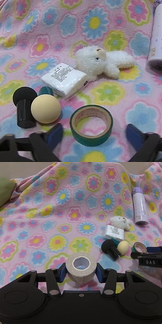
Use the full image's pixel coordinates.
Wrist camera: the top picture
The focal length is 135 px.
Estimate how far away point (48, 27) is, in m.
0.302
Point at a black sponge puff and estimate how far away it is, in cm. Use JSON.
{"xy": [24, 105], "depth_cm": 15.8}
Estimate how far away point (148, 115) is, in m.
0.170
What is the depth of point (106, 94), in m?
0.204
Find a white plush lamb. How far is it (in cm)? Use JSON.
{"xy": [101, 61], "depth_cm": 21.4}
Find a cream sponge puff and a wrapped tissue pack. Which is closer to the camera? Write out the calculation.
Cream sponge puff: at (45, 109), depth: about 15.4 cm
Wrapped tissue pack: at (65, 78), depth: about 19.4 cm
Depths: 15.4 < 19.4
Closer to the camera: cream sponge puff
